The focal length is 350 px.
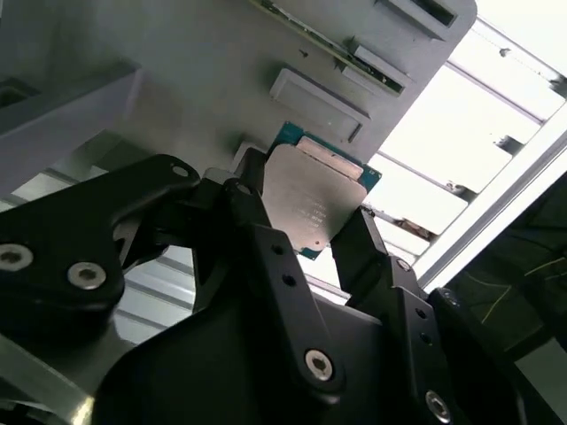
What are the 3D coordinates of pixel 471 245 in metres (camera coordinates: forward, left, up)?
(0.256, -0.139, -0.026)

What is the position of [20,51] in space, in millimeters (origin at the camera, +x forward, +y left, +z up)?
(196, 148, 90)

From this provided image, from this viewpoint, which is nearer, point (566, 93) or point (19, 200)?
point (566, 93)

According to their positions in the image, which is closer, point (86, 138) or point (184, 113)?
point (86, 138)

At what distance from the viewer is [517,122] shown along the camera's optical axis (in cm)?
21.1

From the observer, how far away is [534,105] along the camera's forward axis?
0.205 m

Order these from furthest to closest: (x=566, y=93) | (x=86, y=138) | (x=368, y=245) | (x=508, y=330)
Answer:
1. (x=508, y=330)
2. (x=566, y=93)
3. (x=86, y=138)
4. (x=368, y=245)

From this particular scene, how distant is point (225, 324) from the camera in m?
0.073

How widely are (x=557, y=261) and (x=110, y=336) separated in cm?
155.5

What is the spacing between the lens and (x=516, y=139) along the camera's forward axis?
21.6 cm

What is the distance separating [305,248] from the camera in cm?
16.2

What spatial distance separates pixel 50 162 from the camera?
0.142 meters

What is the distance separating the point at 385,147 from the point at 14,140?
188 millimetres

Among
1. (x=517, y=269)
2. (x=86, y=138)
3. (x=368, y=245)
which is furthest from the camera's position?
(x=517, y=269)

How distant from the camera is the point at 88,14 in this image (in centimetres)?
18.4

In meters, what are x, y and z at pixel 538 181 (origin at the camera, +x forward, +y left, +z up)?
(0.226, -0.167, 0.018)

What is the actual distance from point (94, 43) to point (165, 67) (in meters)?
0.040

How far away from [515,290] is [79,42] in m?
1.556

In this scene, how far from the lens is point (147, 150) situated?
8.76 inches

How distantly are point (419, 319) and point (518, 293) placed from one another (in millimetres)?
1533

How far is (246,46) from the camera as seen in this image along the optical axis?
18.8 cm
